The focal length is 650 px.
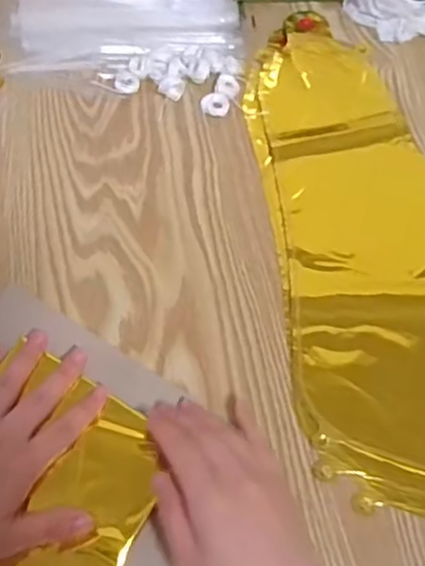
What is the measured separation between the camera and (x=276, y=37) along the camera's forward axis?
1.972 ft

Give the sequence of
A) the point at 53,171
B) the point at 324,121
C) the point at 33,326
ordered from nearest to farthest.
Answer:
the point at 33,326, the point at 53,171, the point at 324,121

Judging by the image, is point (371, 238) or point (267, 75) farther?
point (267, 75)

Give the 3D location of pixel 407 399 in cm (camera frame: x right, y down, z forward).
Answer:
(12.9, 7.8, 46.5)

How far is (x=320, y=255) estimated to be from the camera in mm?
510

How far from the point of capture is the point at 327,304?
493 millimetres

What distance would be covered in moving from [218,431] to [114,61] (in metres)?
0.336

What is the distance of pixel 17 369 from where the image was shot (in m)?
0.422

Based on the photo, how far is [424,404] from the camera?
1.526 ft

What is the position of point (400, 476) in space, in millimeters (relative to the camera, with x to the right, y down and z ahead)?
(119, 125, 447)

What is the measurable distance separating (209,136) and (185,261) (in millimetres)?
123

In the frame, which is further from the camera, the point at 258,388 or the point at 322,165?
the point at 322,165

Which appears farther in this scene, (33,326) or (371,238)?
(371,238)

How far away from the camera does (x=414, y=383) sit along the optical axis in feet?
1.543

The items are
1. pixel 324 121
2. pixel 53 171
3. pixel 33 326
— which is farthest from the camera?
pixel 324 121

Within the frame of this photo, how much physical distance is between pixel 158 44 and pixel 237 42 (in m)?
0.073

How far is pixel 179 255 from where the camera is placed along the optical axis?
492 mm

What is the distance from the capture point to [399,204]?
542mm

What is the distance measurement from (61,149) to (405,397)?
0.319 meters

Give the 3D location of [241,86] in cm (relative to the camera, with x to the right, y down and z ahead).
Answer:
(2.3, -17.3, 56.9)

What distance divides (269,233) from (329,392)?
13.0 centimetres

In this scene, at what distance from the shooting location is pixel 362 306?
19.49 inches

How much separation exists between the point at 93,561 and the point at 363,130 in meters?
0.401
